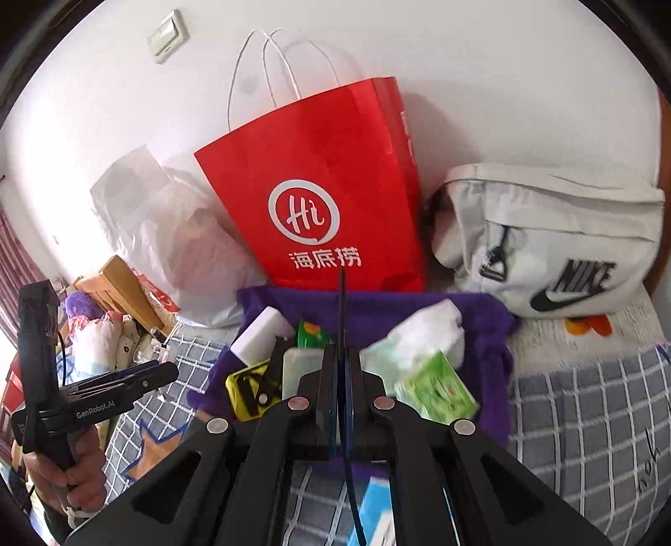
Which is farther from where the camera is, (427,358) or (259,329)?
(259,329)

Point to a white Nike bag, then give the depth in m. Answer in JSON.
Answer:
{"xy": [553, 235], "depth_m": 0.193}

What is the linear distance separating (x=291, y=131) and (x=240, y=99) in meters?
0.192

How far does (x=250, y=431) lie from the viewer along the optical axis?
68 mm

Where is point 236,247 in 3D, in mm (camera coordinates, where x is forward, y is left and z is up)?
(394, 169, 63)

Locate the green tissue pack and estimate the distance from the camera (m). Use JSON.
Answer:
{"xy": [435, 389], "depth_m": 0.207}

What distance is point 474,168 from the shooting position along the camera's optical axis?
8.42 inches

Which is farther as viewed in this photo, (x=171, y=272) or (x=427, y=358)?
(x=171, y=272)

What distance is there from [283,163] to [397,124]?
123 millimetres

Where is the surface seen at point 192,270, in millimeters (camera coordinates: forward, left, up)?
(331, 214, 23)

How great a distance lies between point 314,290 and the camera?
0.367 meters

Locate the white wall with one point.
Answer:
[503, 84]

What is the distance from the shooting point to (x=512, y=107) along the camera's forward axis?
21.7 centimetres

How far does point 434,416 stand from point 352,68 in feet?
1.302

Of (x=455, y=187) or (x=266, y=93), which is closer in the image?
(x=455, y=187)

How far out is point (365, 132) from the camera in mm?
198

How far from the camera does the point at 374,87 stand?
168 mm

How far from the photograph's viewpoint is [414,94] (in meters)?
0.251

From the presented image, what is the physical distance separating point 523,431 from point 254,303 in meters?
0.388

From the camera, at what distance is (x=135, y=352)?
845 millimetres
